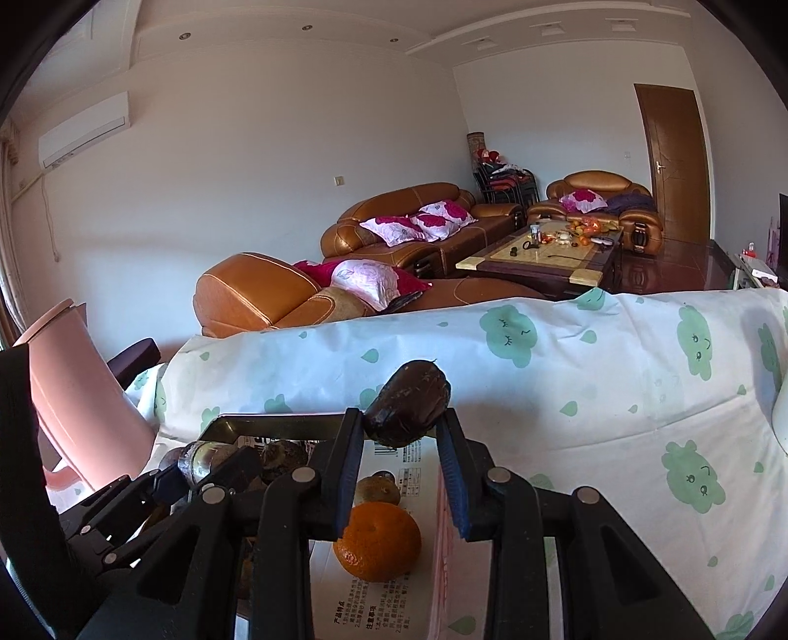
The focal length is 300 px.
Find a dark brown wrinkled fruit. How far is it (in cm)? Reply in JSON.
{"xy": [414, 396], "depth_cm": 10.9}
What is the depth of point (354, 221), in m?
2.456
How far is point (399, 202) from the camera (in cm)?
275.4
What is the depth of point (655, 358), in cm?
17.4
